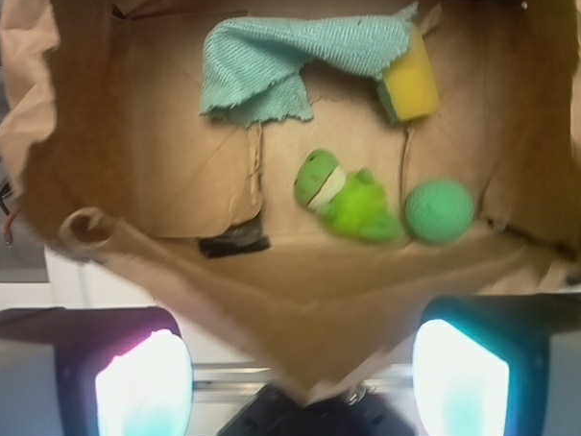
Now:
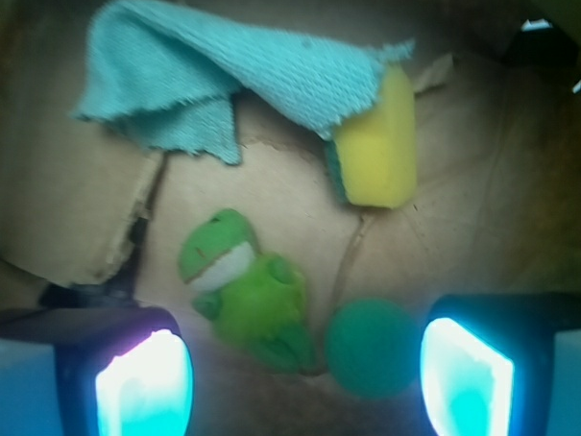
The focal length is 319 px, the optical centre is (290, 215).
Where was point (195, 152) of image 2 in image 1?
[283, 117]
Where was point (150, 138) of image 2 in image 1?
[251, 116]
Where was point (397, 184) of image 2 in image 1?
[429, 97]
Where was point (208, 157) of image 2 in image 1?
[289, 120]
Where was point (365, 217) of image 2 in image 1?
[409, 130]
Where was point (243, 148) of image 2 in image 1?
[312, 106]
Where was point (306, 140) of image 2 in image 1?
[354, 89]
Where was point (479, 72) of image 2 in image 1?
[459, 11]
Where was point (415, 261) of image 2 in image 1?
[449, 152]
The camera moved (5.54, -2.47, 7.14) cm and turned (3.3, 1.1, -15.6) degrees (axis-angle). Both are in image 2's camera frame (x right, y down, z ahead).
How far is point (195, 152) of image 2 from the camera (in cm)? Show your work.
Match in image 1: (283, 117)
Lens distortion: small
With the camera's turn undone = (283, 117) rotated by (-3.3, -1.1, 15.6) degrees = (301, 137)
Disparity in x = 301 − 195 = 106 px
Pixels from centre = 301 − 290 = 11 px
Depth = (focal length × move right − pixels from centre × move ahead) / disparity = (319 × 5.54 − 11 × 7.14) / 106 = (1767.26 − 78.54) / 106 = 1688.72 / 106 = 15.9 cm
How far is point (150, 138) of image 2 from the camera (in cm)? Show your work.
Match in image 1: (251, 116)
Lens distortion: small
With the camera's turn undone = (251, 116) rotated by (-3.3, -1.1, 15.6) degrees = (271, 128)
Disparity in x = 271 − 150 = 121 px
Pixels from centre = 271 − 290 = -19 px
Depth = (focal length × move right − pixels from centre × move ahead) / disparity = (319 × 5.54 − (-19) × 7.14) / 121 = (1767.26 − (-135.66)) / 121 = 1902.92 / 121 = 15.7 cm
